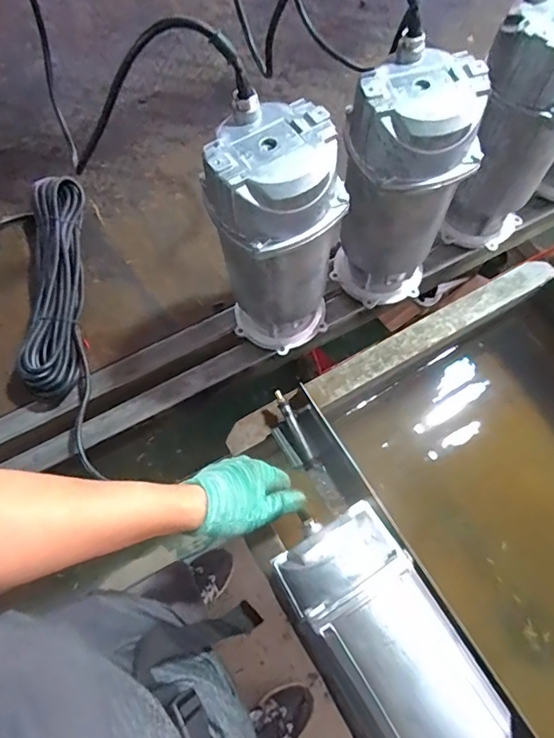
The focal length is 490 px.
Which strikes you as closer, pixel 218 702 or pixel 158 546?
pixel 218 702

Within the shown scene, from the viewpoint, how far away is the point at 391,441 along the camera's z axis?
88.0 cm

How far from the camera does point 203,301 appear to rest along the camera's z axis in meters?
0.725

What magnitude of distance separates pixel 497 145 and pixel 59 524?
0.632 meters

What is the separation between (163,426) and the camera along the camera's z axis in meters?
0.689

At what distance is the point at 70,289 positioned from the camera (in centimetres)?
69.5

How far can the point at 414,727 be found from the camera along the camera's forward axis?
0.414 metres

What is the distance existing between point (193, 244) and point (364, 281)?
27.6 centimetres

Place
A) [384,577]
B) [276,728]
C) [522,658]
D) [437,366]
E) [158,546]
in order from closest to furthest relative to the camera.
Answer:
[384,577] < [522,658] < [437,366] < [276,728] < [158,546]

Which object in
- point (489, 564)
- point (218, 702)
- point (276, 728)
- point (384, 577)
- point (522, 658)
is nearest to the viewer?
point (218, 702)

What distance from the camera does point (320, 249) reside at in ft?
1.726

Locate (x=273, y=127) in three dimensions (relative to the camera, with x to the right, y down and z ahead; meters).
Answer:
(-0.004, -0.223, 0.462)

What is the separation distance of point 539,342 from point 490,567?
362mm

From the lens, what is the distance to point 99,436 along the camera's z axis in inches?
25.41

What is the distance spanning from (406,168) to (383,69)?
0.097 metres

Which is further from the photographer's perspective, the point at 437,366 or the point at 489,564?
the point at 437,366

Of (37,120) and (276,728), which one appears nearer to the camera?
(37,120)

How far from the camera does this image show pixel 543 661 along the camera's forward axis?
702mm

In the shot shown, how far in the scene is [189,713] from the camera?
1.149 feet

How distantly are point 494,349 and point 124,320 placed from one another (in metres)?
0.592

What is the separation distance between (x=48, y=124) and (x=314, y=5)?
24.65 inches

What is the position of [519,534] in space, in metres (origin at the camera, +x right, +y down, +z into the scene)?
(0.385, 0.264, 0.784)

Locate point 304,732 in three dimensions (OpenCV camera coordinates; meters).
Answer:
(0.067, 0.873, 1.166)
